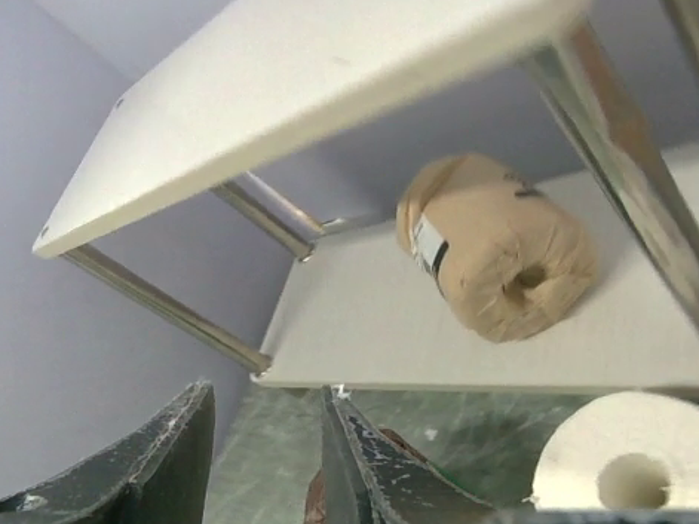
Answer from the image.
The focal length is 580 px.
Q1. Is it untrue that the white roll seen at <635, 452> is not right of the tan paper-towel roll seen at <509, 260>?
A1. yes

Q2. If this photo were flipped vertically, which side of the tan paper-towel roll seen at <509, 260> would the white roll seen at <635, 452> appear on, left or right?
A2. right

